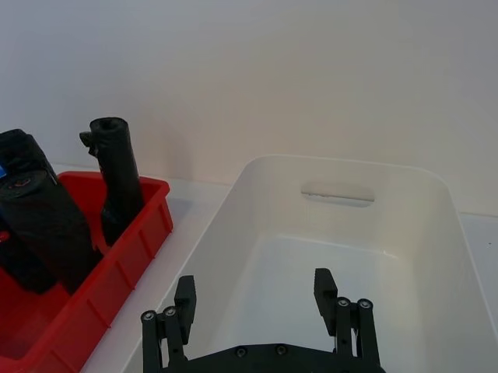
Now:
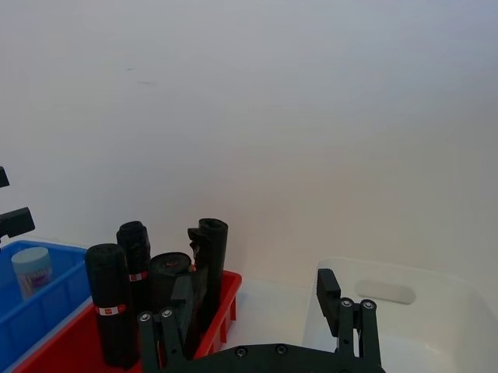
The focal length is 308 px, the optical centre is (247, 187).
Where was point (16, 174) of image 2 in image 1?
out of view
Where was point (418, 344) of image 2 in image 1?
[374, 250]
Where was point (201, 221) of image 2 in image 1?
[93, 123]
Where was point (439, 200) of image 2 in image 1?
[421, 65]
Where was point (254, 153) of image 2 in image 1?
[169, 21]
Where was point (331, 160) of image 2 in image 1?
[270, 19]
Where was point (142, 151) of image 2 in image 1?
[38, 36]
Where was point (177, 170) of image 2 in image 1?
[86, 57]
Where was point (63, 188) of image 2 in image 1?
out of view
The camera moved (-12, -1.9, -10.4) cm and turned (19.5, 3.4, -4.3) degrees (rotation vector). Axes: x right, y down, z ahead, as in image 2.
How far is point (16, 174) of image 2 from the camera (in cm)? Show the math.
In image 1: out of view, so can't triangulate
Depth by eye ≈ 68.4 cm
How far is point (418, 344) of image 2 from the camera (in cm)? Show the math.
In image 1: (374, 250)
Lens distortion: small
Without the rotation = (374, 250) rotated by (-19.5, -3.4, 4.3) degrees = (360, 380)
Parallax in x = 360 - 418 = -58 px
Pixels from centre = 360 - 247 = 113 px
Depth = (focal length × move right - pixels from centre × move ahead) / parallax = (308 × (-12) - 113 × (-10.4)) / (-58) = (-3696 - (-1175.2)) / (-58) = -2520.8 / (-58) = 43.5 cm
